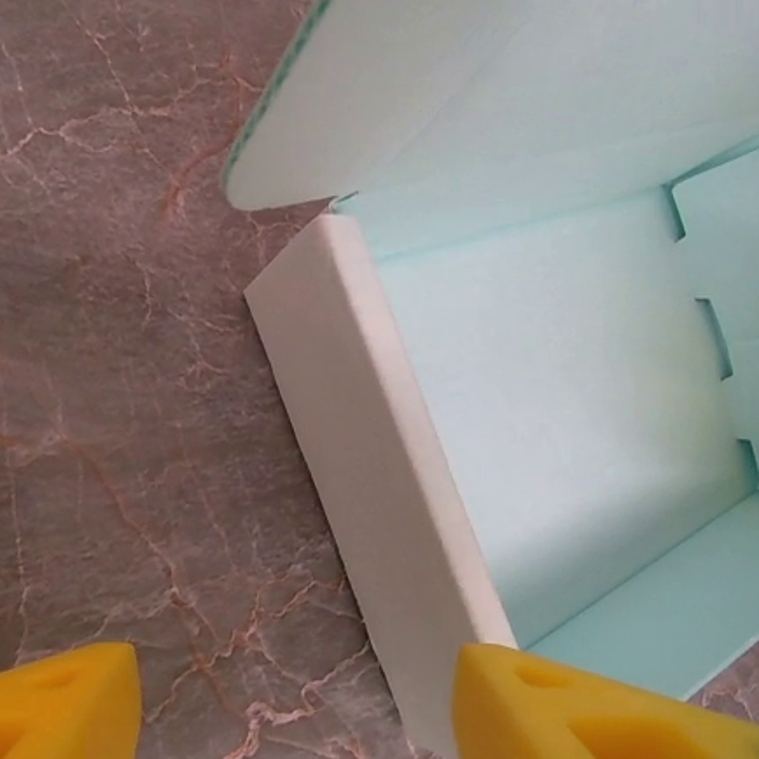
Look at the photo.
Which way, up or down in its own camera frame, should the end effector shift to point directly at the paper box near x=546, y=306?
up

Still short of the paper box after the jaws advance 21 cm straight ahead? Return a boolean.
false

Find the left/right offset of the paper box relative to the tips of the gripper. Give it in centimeters. Roughly is fine. Leave out the unit. Count right as positive.
7

